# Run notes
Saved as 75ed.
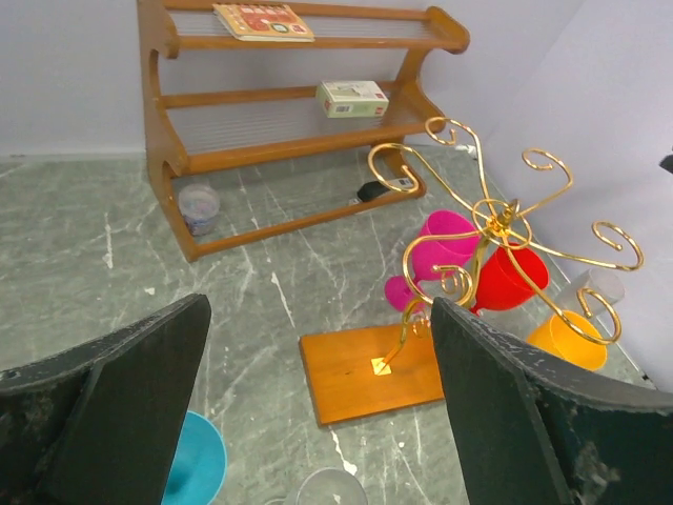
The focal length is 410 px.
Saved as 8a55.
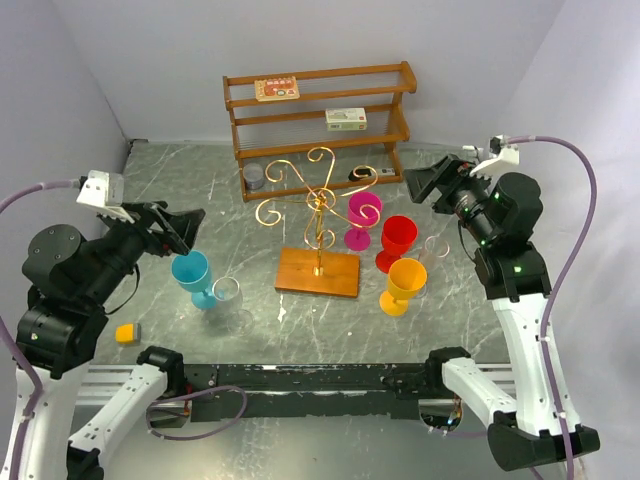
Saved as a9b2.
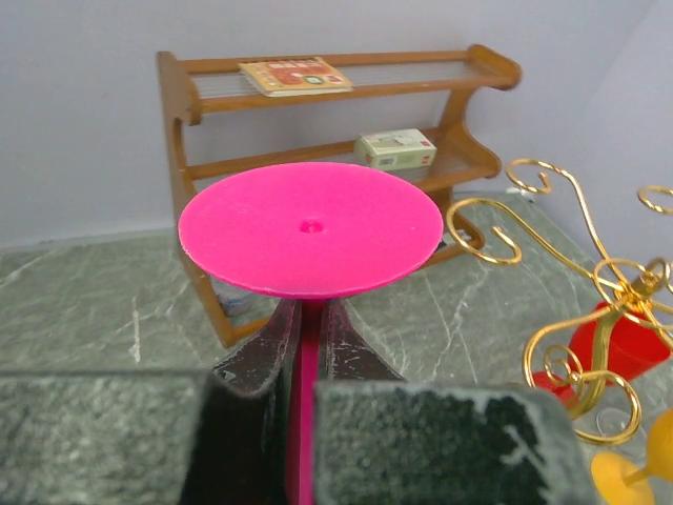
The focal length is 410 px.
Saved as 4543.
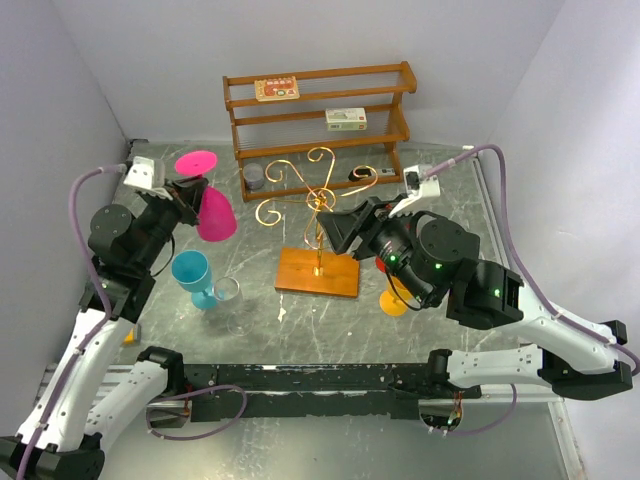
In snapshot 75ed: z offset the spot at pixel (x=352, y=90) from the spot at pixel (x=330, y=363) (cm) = 12.0
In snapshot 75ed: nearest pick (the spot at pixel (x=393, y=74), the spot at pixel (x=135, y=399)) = spot at pixel (x=135, y=399)
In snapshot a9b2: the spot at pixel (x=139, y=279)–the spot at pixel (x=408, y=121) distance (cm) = 50.1
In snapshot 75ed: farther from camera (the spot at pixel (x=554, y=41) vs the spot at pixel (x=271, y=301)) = spot at pixel (x=554, y=41)
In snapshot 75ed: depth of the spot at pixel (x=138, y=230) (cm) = 61.9
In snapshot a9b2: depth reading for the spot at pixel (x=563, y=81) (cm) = 76.9
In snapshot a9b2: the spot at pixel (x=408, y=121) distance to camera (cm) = 71.1
